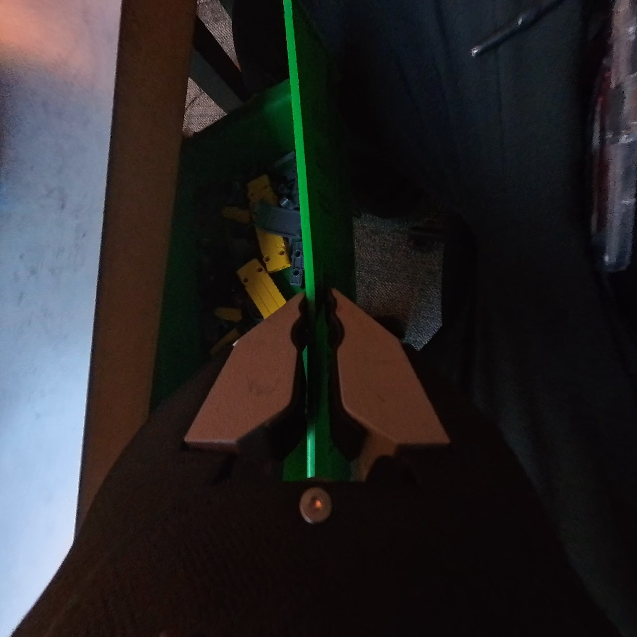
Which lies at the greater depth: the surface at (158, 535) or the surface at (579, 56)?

The surface at (579, 56) is further away.

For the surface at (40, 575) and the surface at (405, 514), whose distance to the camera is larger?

The surface at (40, 575) is deeper.

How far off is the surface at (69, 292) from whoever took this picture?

Estimated at 123 mm.

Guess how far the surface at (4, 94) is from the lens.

135 mm or so.

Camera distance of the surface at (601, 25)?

I'd say 123 mm.

